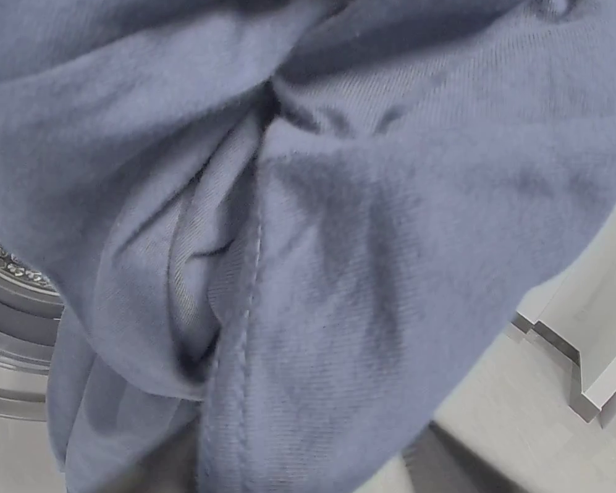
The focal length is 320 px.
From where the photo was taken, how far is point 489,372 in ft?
4.04

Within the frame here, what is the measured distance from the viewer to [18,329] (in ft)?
0.63

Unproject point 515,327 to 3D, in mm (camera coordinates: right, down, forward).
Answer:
(1480, 589, 2021)

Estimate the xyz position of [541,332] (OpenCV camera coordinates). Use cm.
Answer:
(181.3, 68.3, 212.3)

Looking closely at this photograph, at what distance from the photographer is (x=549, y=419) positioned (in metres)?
1.08

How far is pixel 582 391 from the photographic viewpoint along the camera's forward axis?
49.76 inches

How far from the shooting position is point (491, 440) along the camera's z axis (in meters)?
0.83

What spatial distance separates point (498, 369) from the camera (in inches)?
51.02

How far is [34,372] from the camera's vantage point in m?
0.19

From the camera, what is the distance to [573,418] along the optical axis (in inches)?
45.82

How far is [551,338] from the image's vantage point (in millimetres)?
2045

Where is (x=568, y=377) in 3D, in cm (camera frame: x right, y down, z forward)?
(165.1, 84.8, 161.4)
